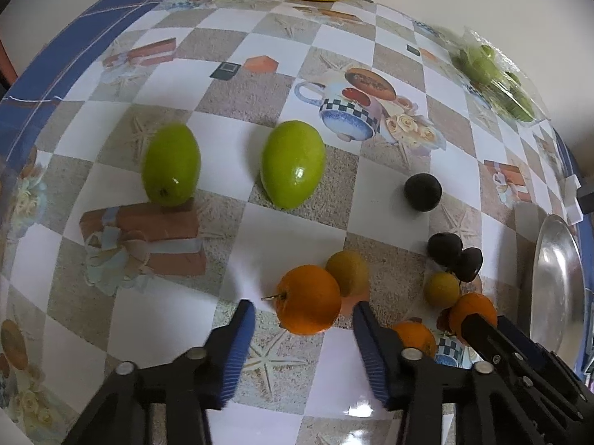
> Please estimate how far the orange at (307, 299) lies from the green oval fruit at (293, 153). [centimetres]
Close to 7.7 centimetres.
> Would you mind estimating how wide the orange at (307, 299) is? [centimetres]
About 3.3 centimetres.
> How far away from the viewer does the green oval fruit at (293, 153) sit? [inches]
Roughly 5.2 inches.
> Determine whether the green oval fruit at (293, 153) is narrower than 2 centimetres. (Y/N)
N
